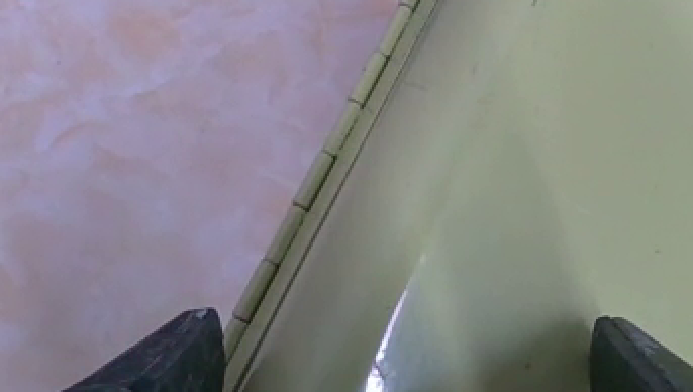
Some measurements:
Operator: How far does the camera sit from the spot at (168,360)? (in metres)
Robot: 0.119
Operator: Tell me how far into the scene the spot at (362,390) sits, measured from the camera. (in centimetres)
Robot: 13.8
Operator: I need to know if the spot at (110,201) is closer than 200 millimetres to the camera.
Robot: no
